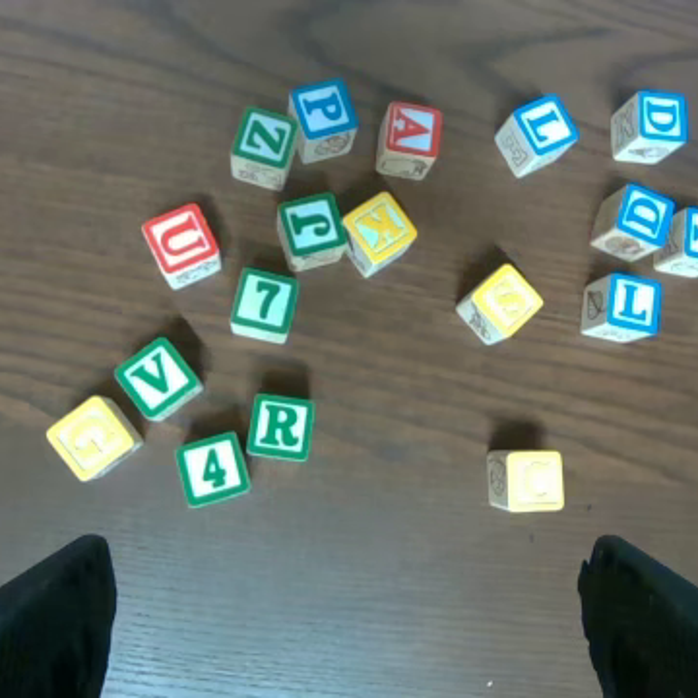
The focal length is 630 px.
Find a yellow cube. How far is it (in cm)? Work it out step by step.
Location: (522, 472)
Edges: (489, 480), (563, 480)
Size in pixels = 563 - 489 = 74 px
True size ~ 3.8 cm
Depth = focal length * true size / size in pixels = 630 * 3.8 / 74 = 32.4 cm
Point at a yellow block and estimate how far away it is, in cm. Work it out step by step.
Location: (380, 229)
Edges: (364, 204), (396, 253)
Size in pixels = sqrt((396 - 364)**2 + (253 - 204)**2) = 59 px
True size ~ 3.1 cm
Depth = focal length * true size / size in pixels = 630 * 3.1 / 59 = 33.1 cm
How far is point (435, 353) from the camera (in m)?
0.36
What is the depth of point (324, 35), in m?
0.38
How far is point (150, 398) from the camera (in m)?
0.30
